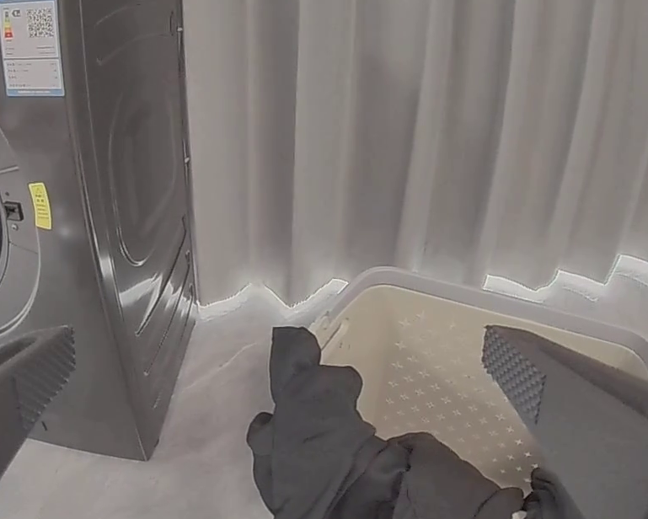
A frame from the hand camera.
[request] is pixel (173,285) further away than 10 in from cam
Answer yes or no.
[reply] Yes
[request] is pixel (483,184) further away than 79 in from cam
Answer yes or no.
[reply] No
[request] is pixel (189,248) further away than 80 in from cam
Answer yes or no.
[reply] No
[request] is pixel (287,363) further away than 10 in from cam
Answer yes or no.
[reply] Yes
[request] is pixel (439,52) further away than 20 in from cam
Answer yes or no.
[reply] Yes
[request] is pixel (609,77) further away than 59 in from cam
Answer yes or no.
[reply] No
